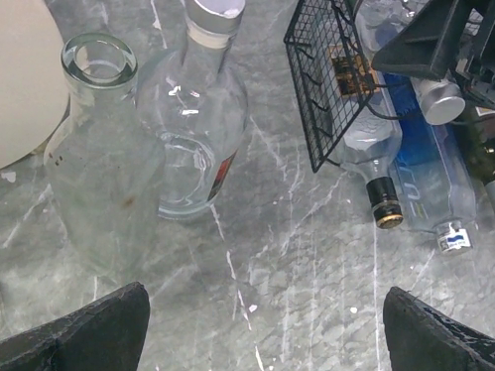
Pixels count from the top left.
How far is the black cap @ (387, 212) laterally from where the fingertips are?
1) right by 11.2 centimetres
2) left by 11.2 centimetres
1)
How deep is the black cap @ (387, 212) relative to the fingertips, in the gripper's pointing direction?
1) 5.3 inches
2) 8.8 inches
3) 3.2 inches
2)
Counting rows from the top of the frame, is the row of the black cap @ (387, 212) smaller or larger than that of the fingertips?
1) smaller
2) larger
1)
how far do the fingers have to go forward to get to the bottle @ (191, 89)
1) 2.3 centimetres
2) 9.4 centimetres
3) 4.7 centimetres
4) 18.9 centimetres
4)
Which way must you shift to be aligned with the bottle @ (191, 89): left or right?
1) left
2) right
1)
